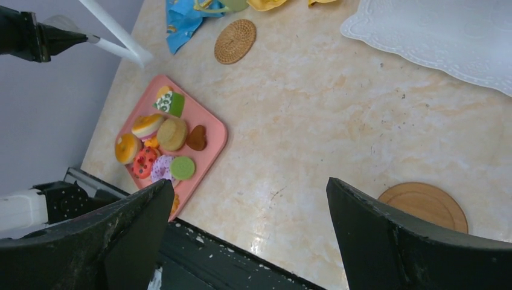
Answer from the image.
[request] Which border of the frame, right or left, lies nearest the purple donut at pixel [160, 171]?
[reply] left
[request] To spot the round yellow pastry at pixel [173, 131] near the beginning of an edge-to-edge sweep of the photo, should the sweep begin at the left or right edge?
[reply] left
[request] Would the horizontal pixel coordinate of the centre be smaller than that of the purple donut at pixel [160, 171]?
[reply] no
